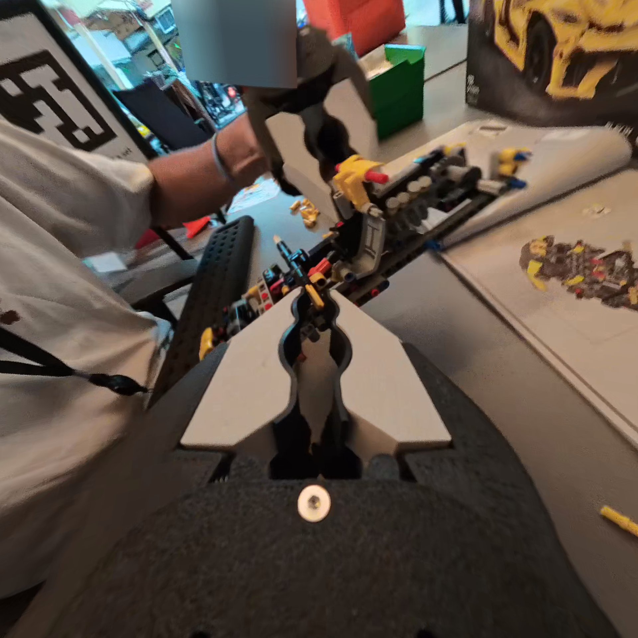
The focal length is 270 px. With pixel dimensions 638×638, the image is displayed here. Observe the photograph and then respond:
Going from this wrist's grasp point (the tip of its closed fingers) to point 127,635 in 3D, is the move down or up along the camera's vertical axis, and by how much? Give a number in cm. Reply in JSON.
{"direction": "down", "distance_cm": 5.8}

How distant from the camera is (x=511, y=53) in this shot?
14.21 inches

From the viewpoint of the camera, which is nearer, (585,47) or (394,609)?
(394,609)

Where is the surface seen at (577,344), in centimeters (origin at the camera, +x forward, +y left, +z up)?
(19.2, -18.6, -1.9)

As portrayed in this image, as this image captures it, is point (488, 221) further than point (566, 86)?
No

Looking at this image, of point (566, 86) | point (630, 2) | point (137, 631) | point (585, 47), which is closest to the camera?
point (137, 631)

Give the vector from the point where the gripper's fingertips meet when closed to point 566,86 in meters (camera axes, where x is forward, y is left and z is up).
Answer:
(0.158, -0.288, 0.255)

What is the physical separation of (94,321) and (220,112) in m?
5.403

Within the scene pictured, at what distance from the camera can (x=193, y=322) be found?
0.365 meters

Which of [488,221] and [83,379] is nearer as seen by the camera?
[488,221]

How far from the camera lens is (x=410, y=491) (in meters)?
0.051

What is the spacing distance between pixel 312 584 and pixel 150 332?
1.467 feet

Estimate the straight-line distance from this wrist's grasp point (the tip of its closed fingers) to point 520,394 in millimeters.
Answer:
163

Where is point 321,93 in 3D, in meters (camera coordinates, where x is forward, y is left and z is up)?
(0.212, -0.002, 0.178)

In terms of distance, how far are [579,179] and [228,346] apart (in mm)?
370

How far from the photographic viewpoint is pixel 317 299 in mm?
144

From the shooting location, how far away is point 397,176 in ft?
0.548

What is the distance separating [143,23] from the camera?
452.3 cm

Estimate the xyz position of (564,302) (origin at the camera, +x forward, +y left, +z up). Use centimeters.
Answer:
(21.3, -19.5, 1.3)

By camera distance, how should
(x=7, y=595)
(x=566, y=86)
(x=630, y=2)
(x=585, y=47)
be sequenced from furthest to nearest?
(x=566, y=86)
(x=585, y=47)
(x=7, y=595)
(x=630, y=2)

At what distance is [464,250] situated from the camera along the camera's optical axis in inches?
11.15

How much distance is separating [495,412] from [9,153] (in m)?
0.544

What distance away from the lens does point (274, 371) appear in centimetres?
8.3

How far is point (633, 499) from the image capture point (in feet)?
0.463

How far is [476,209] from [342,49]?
16.2 cm

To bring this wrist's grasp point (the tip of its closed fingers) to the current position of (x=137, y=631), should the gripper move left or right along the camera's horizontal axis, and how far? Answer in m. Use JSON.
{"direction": "left", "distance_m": 0.024}

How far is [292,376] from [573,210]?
33.4 centimetres
